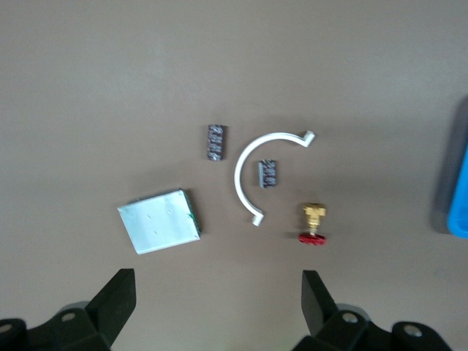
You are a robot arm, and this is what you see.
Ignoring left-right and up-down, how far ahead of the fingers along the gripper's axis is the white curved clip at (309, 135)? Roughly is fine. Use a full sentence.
The white curved clip at (309, 135) lies ahead of the gripper tips, along the gripper axis, by 34 centimeters.
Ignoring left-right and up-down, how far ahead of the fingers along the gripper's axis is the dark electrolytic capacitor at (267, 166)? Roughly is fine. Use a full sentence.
The dark electrolytic capacitor at (267, 166) lies ahead of the gripper tips, along the gripper axis, by 35 centimeters.
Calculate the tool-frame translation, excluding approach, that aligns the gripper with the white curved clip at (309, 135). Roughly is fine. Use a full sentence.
The alignment correction needed for the white curved clip at (309, 135) in the gripper frame is 14 centimeters right and 11 centimeters up.
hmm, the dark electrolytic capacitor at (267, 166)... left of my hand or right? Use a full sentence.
In this image, the dark electrolytic capacitor at (267, 166) sits on the gripper's right.
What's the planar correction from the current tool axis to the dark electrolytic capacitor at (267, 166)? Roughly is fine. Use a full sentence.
To center the dark electrolytic capacitor at (267, 166) on the tool axis, the gripper moves 6 centimeters right and 5 centimeters up.
